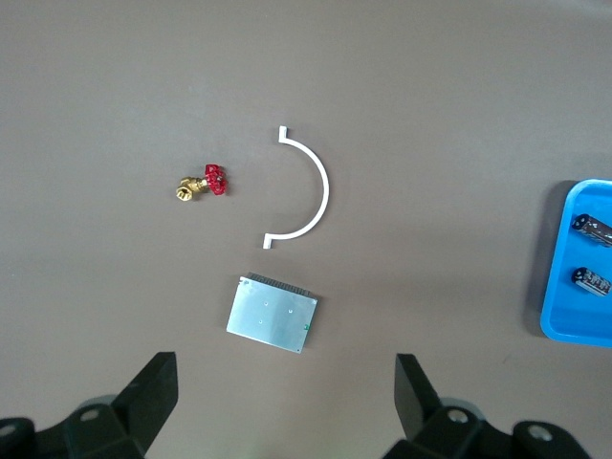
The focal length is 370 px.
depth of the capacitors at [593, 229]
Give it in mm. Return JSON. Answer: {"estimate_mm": 569}
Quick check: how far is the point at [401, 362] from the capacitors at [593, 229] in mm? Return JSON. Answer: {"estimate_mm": 589}
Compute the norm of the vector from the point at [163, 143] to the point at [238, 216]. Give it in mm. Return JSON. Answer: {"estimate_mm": 173}
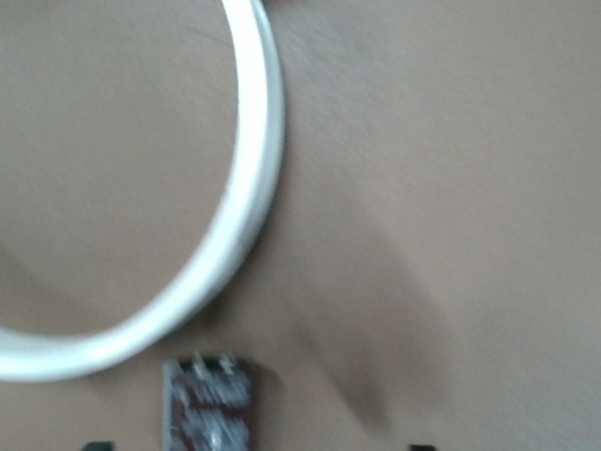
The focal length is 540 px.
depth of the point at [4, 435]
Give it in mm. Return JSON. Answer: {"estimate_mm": 187}
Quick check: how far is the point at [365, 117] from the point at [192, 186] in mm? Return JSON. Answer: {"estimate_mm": 59}
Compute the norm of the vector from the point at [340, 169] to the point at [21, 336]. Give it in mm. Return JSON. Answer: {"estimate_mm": 125}
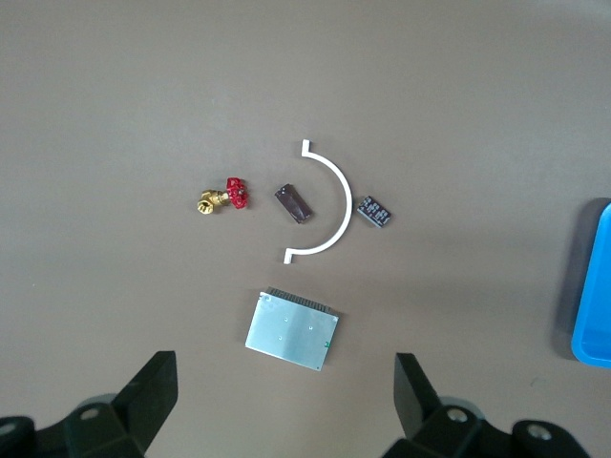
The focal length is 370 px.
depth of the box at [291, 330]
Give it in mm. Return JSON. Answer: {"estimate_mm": 592}
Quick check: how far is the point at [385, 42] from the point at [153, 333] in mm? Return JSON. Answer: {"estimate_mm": 618}
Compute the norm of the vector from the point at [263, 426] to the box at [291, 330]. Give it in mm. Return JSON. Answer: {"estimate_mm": 210}
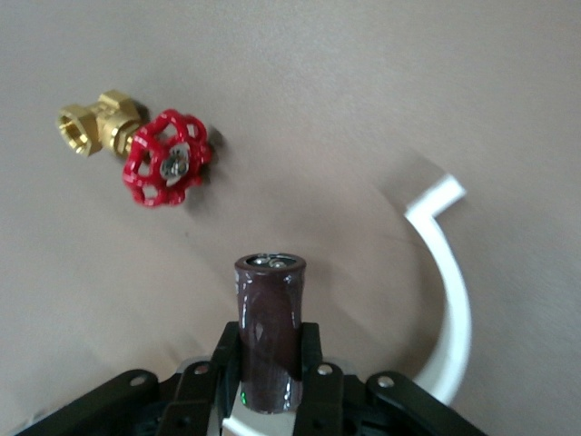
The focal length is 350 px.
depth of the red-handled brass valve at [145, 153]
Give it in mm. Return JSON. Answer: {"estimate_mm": 163}
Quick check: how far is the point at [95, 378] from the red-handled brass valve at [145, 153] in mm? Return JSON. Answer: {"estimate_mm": 186}
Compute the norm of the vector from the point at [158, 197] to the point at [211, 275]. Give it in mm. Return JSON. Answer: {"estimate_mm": 62}
